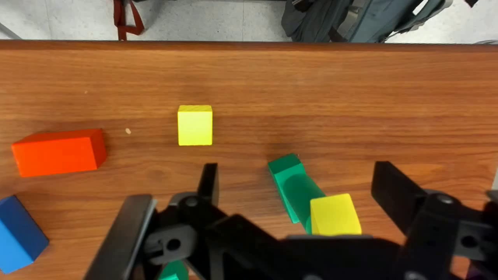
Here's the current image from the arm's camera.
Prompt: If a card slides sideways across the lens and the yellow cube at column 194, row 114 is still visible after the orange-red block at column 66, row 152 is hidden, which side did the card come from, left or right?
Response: left

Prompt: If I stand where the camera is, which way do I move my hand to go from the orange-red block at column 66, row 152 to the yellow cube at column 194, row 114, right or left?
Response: right

